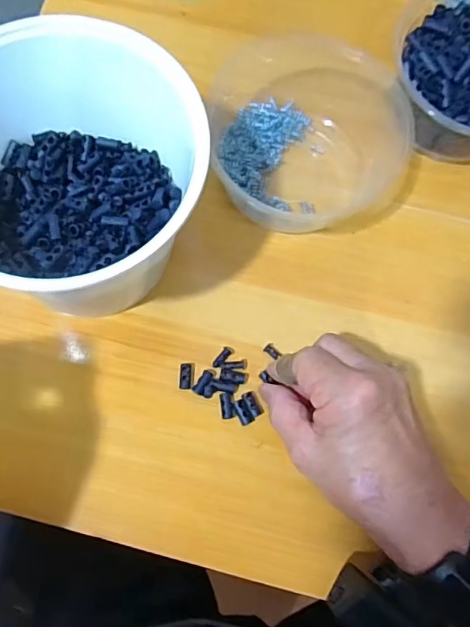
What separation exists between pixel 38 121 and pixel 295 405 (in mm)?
263

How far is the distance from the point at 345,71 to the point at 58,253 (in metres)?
0.287

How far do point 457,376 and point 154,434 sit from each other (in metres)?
0.223

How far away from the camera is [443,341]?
15.18 inches

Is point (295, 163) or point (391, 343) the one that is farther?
point (295, 163)

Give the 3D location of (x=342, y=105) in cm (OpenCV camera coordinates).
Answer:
(8.5, -16.6, 45.0)

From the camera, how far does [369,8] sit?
0.477m

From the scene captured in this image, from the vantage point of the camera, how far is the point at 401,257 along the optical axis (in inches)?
15.89

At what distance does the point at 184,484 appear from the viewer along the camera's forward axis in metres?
0.328

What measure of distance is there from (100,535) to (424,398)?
9.76 inches

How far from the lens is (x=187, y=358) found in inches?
14.05

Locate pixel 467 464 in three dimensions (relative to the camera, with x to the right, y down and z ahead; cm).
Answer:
(16.2, 11.1, 35.9)

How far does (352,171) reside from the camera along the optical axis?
16.93 inches

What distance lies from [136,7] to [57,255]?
28.7 cm

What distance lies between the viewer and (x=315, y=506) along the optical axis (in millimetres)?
336

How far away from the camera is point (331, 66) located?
0.446 metres

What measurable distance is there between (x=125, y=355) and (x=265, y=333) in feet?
0.338

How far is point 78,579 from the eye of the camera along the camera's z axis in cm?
39.7

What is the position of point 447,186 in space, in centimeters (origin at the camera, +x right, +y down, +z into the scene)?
(16.6, -9.5, 43.5)
